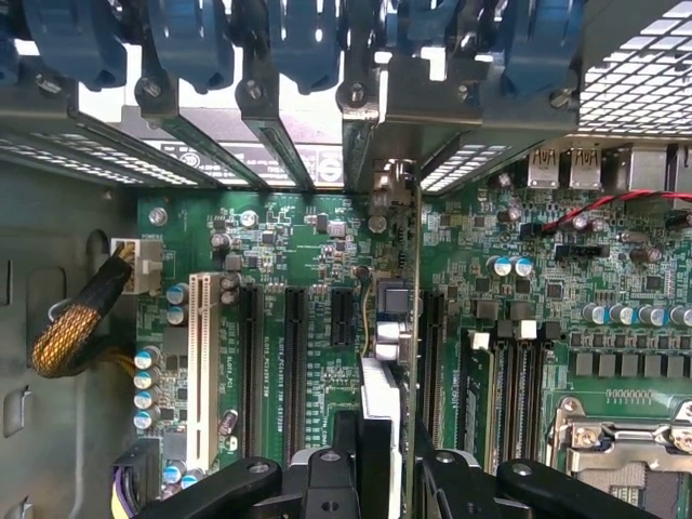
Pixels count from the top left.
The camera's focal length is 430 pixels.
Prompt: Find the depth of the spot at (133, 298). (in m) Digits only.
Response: 0.20

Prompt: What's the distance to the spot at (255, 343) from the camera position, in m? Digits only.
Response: 0.20

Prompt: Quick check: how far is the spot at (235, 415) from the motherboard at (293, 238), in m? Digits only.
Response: 0.09

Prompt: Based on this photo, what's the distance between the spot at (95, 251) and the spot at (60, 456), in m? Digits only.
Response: 0.08

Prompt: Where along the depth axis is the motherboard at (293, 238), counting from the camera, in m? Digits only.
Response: 0.20

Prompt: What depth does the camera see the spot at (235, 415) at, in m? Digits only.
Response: 0.20

